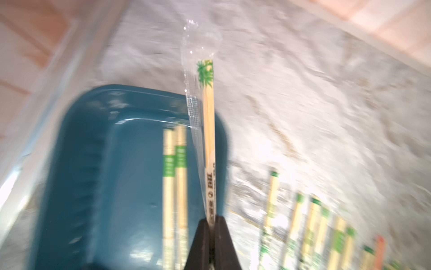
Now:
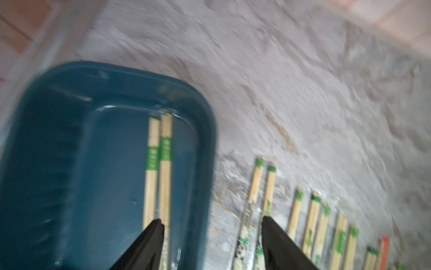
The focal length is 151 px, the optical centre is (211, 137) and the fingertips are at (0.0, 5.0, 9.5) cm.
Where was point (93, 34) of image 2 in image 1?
[109, 52]
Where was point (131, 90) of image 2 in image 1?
[148, 105]
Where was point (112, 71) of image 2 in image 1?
[132, 92]
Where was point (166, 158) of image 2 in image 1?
[181, 165]
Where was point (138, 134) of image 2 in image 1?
[154, 143]
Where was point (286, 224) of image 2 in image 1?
[288, 225]
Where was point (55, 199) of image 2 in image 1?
[85, 205]
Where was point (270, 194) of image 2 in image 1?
[273, 198]
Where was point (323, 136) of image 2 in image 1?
[323, 142]
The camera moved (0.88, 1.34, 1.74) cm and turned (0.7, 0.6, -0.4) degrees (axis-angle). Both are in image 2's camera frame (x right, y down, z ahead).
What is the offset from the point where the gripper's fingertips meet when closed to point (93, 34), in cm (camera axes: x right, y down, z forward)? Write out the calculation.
In image 1: (109, 52)
Lens distortion: small
Corrected for the turn = (109, 52) rotated by (-0.7, -0.6, 0.4) degrees = (108, 53)
Shift in y = 53 - 34 = 19 px
Pixels from centre = 53 - 137 = -84 px
Depth = (focal length * move down - pixels from centre * move ahead) / shift = (151 * 1.34 - (-84) * 1.74) / 19 = (202.34 - (-146.16)) / 19 = 348.5 / 19 = 18.3 cm
Right of the camera ≈ -14.4 cm
Down from the camera ≈ -11.8 cm
From the fingertips = (right, down, depth) - fingertips = (-14.4, -11.8, 18.3) - (0.0, 5.0, 9.5) = (-14.4, -16.8, 8.8) cm
Between the fingers? no
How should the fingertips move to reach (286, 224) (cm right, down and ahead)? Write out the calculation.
In image 1: (288, 225)
Lens distortion: small
Corrected for the turn = (288, 225) rotated by (-0.7, -0.6, 0.4) degrees = (286, 228)
Shift in y = 228 - 224 = 4 px, too small to triangulate
Estimated depth ≈ 19.8 cm
Right of the camera ≈ 9.9 cm
Down from the camera ≈ 10.6 cm
From the fingertips = (right, down, depth) - fingertips = (9.9, 10.6, 19.8) - (0.0, 5.0, 9.5) = (9.9, 5.6, 10.3) cm
Between the fingers? no
